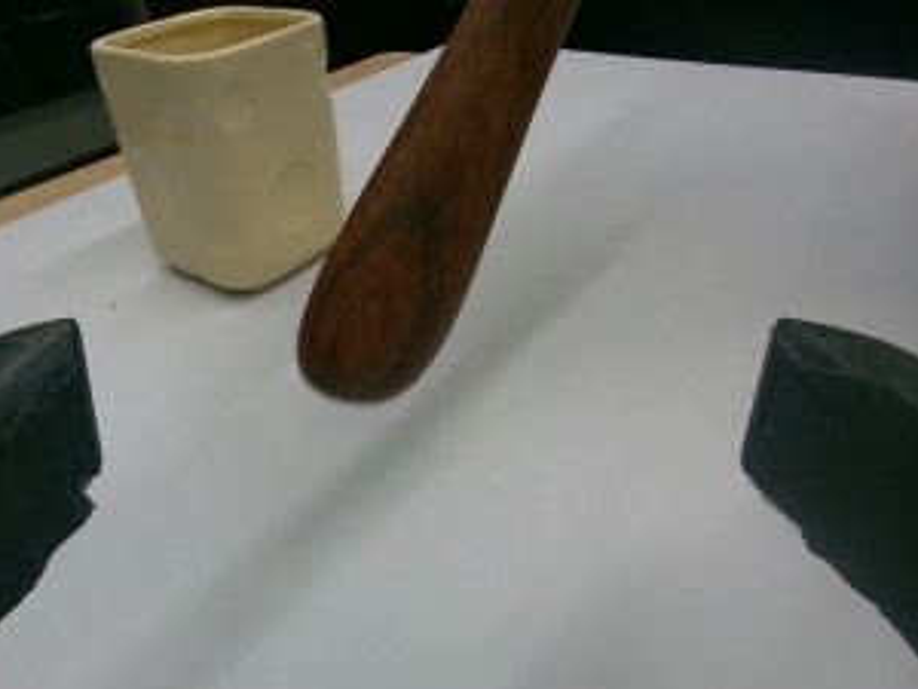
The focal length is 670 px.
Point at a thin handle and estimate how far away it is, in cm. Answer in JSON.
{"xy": [402, 261], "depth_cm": 11.0}
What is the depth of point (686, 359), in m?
0.26
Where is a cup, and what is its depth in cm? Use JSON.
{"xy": [212, 81], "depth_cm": 25.5}
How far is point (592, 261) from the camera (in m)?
0.33
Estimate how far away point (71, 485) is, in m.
0.08
